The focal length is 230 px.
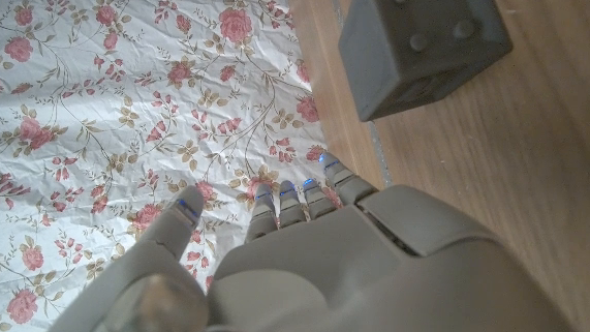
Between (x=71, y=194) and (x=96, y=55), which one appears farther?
(x=96, y=55)

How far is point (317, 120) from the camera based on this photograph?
54.0cm

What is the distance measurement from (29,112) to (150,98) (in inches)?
11.68

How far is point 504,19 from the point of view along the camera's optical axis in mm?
108

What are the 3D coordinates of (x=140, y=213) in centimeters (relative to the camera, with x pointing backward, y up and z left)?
(-46.7, -9.1, 32.5)

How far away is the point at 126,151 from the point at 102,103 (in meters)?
0.13

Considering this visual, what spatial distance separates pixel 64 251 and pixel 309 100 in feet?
1.99

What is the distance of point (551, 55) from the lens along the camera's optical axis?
9.6 centimetres

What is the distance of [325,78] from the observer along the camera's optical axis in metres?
0.40

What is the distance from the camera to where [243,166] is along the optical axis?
502 mm

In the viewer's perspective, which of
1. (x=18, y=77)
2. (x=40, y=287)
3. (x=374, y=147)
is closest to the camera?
(x=374, y=147)

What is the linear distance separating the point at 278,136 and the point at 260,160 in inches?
2.57

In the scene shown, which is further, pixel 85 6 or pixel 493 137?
pixel 85 6

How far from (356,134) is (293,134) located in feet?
0.72

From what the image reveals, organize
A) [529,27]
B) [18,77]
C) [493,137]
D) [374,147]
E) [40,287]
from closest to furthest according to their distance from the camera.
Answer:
[529,27] < [493,137] < [374,147] < [40,287] < [18,77]

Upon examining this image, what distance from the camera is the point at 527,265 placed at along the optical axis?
0.415 feet

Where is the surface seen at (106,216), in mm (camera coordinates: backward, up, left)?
(-465, -98, 396)

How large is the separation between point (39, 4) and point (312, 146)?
767mm

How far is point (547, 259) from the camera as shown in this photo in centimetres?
11.6

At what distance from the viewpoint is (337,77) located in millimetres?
343

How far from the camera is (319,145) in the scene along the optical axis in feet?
1.74

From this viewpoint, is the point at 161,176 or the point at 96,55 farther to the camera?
the point at 96,55

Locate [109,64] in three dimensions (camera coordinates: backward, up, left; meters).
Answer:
(-0.553, 0.232, 0.463)
